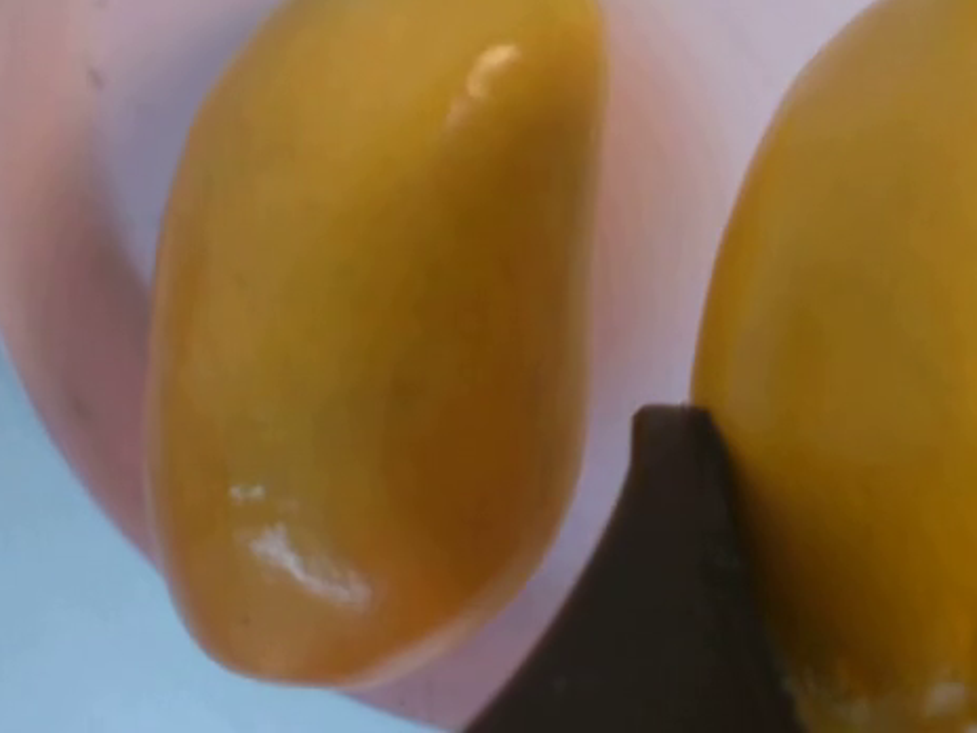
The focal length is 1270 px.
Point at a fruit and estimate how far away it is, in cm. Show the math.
Pixel: (367, 344)
Edge pixels: (154, 294), (583, 322)
Size in the image = √((583 - 154)² + (322 - 294)²) = 430 px
Physical size ≈ 6.3 cm
Depth = focal length · physical size / size in the image = 1270 · 6.3 / 430 = 18.6 cm
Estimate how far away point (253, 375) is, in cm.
17.7
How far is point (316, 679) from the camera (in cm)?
19.2
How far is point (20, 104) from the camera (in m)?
0.218
